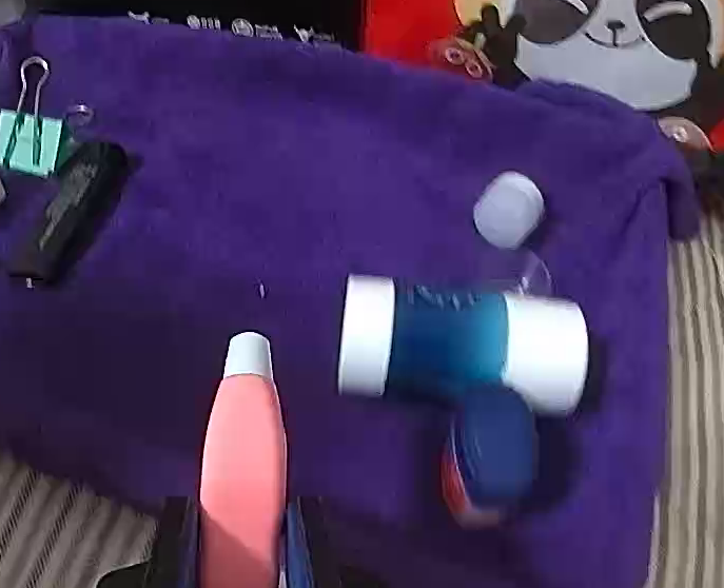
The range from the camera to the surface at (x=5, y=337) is 21.3 cm.
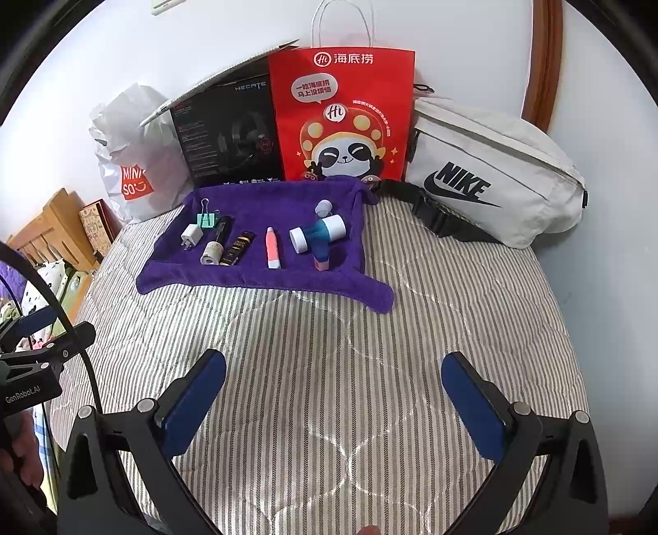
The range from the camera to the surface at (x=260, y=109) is 35.5 cm.
